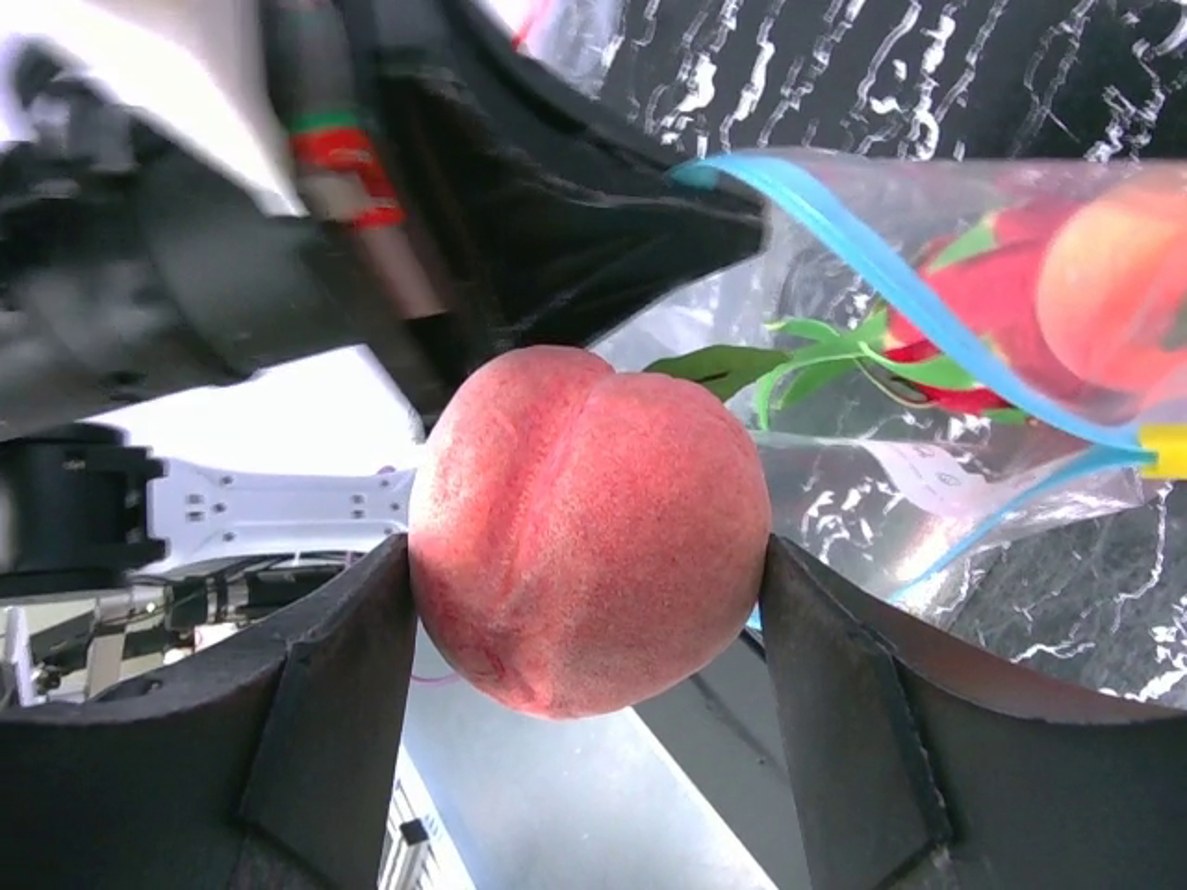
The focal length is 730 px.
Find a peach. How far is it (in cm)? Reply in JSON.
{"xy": [590, 529], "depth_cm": 11.9}
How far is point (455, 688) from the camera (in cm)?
80.8
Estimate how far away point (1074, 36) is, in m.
0.359
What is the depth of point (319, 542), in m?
0.492
